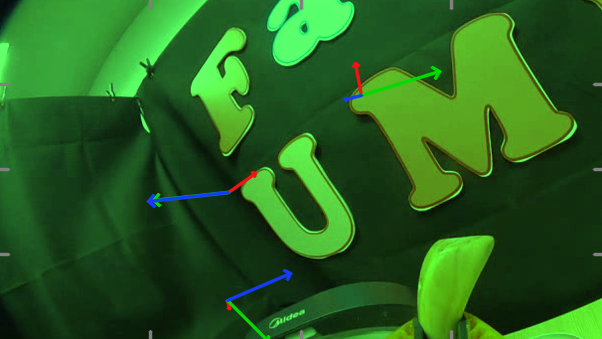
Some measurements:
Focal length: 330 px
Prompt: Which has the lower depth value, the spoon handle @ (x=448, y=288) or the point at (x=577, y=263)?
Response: spoon handle @ (x=448, y=288)

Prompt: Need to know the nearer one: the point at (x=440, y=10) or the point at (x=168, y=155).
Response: point at (x=440, y=10)

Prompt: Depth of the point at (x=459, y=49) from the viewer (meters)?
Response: 0.486

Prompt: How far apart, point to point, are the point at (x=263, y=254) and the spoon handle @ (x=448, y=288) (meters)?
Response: 0.861

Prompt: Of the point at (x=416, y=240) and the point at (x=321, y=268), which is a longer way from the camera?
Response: point at (x=321, y=268)

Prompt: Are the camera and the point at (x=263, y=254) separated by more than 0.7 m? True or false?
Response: True.

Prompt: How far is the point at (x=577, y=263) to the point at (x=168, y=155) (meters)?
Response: 1.211

